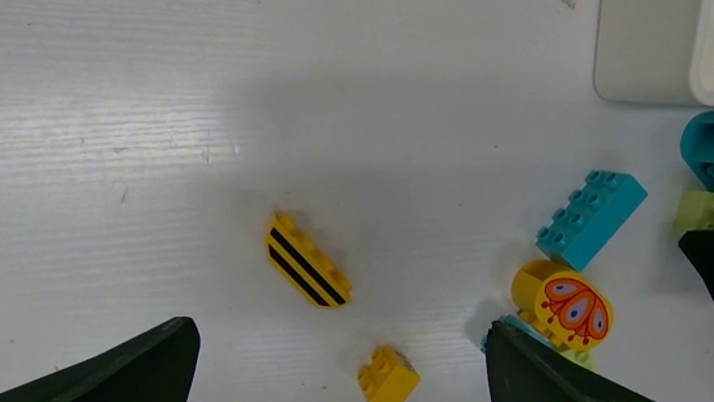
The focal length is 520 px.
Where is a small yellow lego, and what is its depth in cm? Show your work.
Location: (387, 380)
Edge pixels: (366, 365), (407, 396)
Apparent size = sqrt((407 - 366)^2 + (396 - 365)^2) = 51 px
True size ≈ 3.2 cm
Depth = focal length * true size / apparent size = 520 * 3.2 / 51 = 32.6 cm
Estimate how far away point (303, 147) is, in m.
0.294
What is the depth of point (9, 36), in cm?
25.3
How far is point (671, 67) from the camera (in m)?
0.246
